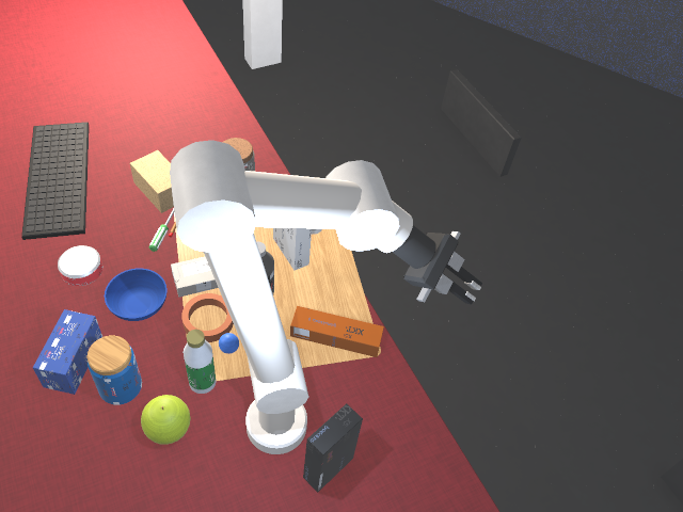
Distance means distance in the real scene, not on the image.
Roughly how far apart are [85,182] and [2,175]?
201 millimetres

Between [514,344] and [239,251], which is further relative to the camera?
[514,344]

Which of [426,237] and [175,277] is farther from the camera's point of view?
[175,277]

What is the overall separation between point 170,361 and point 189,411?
11.4cm

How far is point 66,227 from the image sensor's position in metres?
1.47

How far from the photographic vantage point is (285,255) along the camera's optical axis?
4.854 ft

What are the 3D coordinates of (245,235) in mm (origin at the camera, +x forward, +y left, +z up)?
(739, 103, 22)

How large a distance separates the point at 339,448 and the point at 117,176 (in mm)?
873

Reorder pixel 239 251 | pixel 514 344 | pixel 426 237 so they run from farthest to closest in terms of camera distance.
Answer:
pixel 514 344 → pixel 426 237 → pixel 239 251

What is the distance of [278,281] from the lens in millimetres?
1444

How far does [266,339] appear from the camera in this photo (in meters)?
0.94

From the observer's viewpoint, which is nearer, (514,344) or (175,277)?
(175,277)

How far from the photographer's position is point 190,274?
139.8 cm

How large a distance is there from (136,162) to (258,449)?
0.72 m

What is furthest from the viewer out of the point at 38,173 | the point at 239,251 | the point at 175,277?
the point at 38,173

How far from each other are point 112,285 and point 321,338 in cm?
43.3

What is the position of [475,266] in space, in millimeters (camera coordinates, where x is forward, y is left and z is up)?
(2738, -528, -40)

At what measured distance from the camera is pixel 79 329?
1.25 metres

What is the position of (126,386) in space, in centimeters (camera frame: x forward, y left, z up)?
(120.0, 37.9, -23.1)

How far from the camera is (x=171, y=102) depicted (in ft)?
5.81

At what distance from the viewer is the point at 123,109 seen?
1742 mm

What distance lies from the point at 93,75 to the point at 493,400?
1.63 m

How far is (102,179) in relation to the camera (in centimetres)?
158.5
